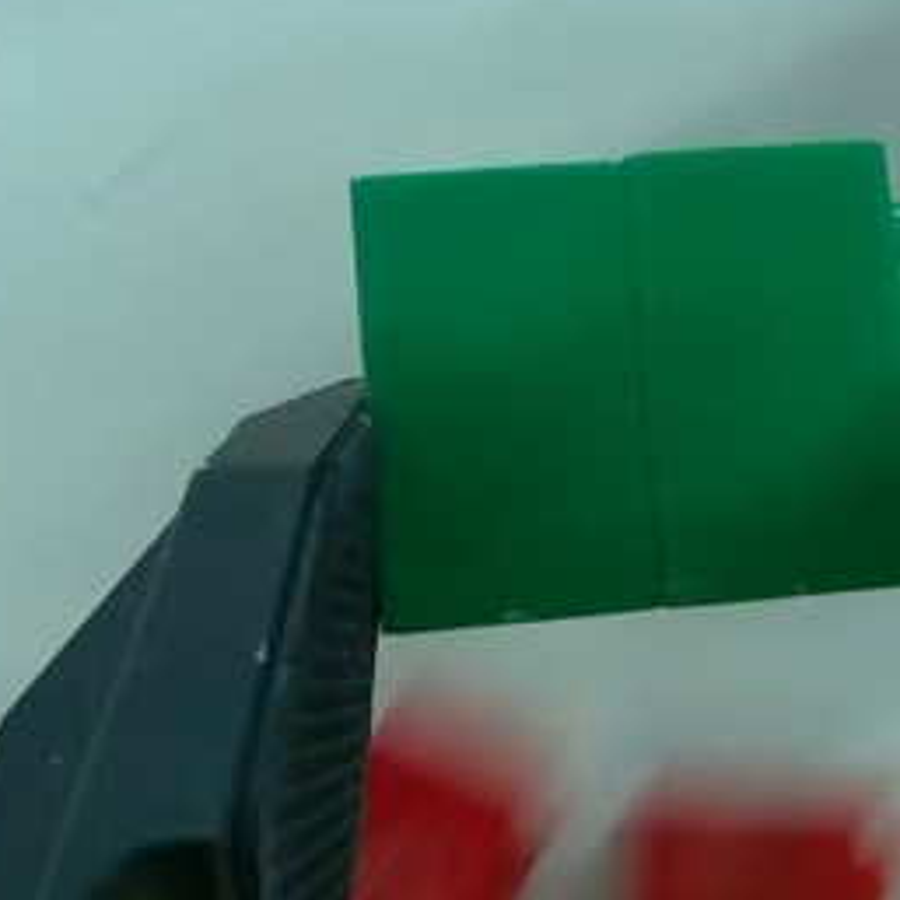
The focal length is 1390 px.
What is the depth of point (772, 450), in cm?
9.6
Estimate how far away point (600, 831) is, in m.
0.212
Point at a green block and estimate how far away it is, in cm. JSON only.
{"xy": [492, 274], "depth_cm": 9.8}
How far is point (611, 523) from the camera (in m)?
0.095
